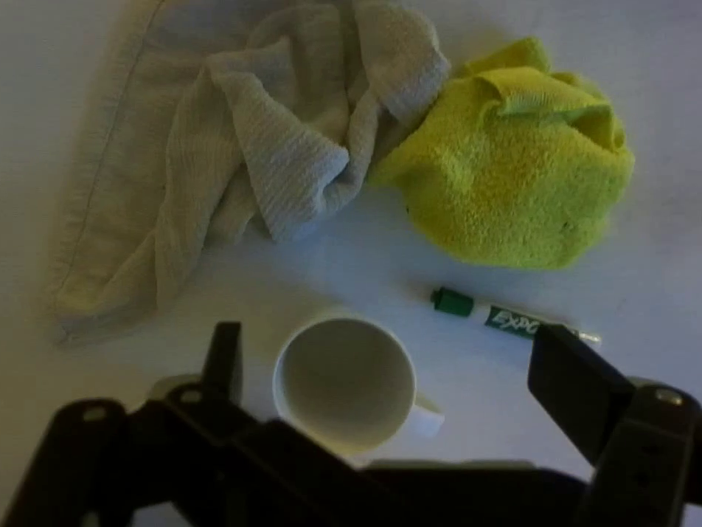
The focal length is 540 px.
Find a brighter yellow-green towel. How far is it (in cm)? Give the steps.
Position in the image: (508, 170)
Edges: (447, 249), (588, 82)
Apparent size = √((588 - 447)² + (249 - 82)²) = 219 px
Physical size ≈ 13.6 cm
Distance = focal length × physical size / apparent size = 540 × 13.6 / 219 = 33.5 cm
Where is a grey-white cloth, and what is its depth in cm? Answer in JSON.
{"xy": [265, 92], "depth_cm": 36.1}
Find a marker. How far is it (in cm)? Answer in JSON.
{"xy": [518, 323], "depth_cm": 39.3}
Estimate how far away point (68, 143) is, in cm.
41.8
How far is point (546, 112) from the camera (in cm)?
31.7
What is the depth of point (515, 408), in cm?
40.5
